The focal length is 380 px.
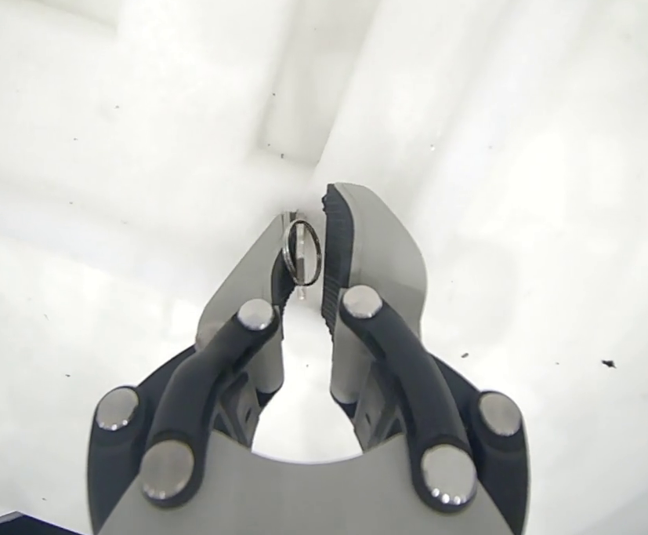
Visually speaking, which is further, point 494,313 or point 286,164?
point 494,313

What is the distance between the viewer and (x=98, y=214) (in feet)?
0.593

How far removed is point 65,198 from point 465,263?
0.197 m

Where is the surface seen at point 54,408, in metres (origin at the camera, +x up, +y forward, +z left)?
(-0.098, 0.270, 0.189)

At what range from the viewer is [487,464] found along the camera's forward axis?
2.70 inches

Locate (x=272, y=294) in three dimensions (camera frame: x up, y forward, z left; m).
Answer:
(-0.006, 0.096, 0.013)

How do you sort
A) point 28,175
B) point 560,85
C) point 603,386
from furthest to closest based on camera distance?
point 603,386 → point 28,175 → point 560,85

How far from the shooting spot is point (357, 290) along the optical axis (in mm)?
91

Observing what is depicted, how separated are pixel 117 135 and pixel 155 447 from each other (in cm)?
13.5

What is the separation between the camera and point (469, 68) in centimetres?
12.9

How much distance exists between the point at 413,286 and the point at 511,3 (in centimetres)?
10.8

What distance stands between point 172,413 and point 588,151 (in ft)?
0.567

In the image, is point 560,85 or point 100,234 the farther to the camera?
point 100,234

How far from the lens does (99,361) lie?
239 millimetres

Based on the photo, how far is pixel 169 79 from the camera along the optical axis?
0.123 metres

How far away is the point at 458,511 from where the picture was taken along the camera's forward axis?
0.060 metres

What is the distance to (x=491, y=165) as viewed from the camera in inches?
6.02

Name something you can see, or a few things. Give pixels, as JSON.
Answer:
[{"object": "small key", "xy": [300, 264]}]
